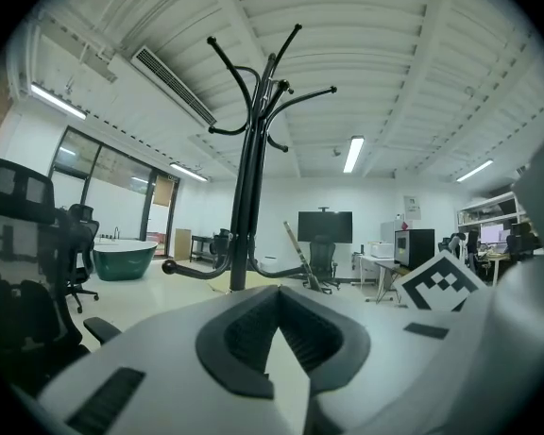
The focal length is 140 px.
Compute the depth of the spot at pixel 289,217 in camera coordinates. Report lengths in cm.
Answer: 451.5 cm
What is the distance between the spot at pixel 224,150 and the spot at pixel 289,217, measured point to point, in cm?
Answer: 279.9 cm
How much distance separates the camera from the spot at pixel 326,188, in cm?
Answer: 428.9 cm
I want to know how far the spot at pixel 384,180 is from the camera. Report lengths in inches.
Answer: 145.3 in
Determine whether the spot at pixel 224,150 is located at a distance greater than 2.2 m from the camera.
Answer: yes
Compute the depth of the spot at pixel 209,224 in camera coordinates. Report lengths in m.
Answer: 5.516 m
